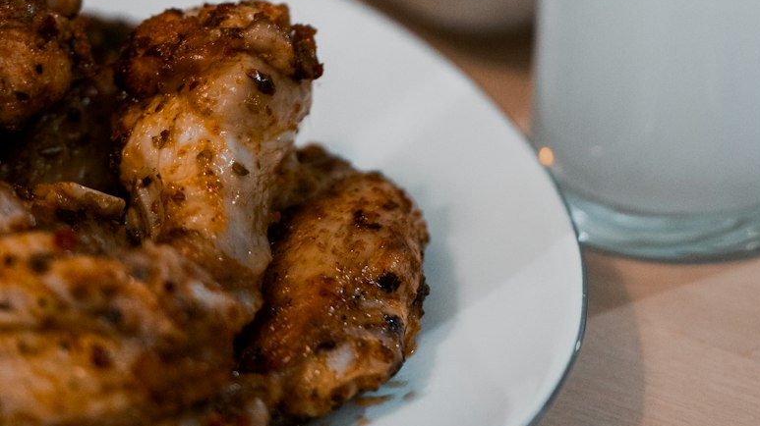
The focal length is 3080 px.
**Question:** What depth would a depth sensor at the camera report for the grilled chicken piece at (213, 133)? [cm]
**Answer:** 52.4 centimeters.

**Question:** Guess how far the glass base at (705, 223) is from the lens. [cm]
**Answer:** 58.7 centimeters.

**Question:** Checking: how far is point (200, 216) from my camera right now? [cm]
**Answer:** 51.5 centimeters.

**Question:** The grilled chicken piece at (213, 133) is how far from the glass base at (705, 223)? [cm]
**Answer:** 11.1 centimeters.

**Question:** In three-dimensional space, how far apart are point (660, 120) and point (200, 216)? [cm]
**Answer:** 10.2 centimeters.

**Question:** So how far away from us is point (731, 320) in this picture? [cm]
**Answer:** 57.2 centimeters.

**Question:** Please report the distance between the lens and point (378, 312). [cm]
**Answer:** 51.9 centimeters.

